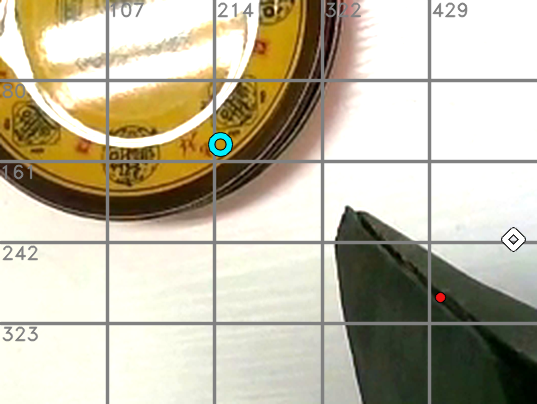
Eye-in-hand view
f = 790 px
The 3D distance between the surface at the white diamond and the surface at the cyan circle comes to 10.4 centimeters.
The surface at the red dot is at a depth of 10.5 centimeters.
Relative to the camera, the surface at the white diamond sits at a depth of 28.0 centimeters.
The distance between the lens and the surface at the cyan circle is 28.0 centimeters.
